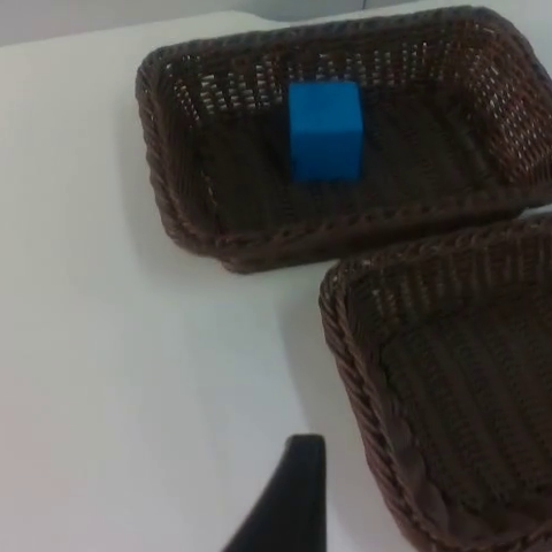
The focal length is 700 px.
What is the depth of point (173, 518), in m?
0.407
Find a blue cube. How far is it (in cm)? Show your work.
Location: (326, 129)
Endpoints: (325, 82), (327, 181)
Span in pixels = √((327 - 325)² + (181 - 82)²) = 99 px
Real span ≈ 6.9 cm
Depth = focal length · real span / span in pixels = 700 · 6.9 / 99 = 48.8 cm
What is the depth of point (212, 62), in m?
0.521
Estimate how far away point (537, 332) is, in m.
0.468
